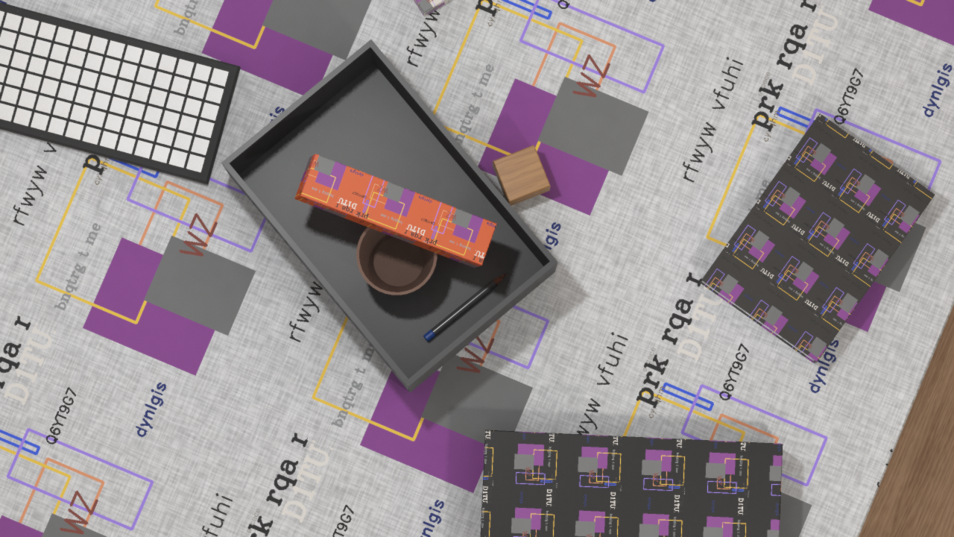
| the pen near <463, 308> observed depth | 3.5 m |
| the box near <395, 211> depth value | 3.4 m |
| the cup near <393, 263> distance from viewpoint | 3.5 m |
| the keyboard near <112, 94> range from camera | 3.6 m |
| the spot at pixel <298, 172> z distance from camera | 3.6 m |
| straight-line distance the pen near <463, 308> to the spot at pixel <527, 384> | 0.1 m |
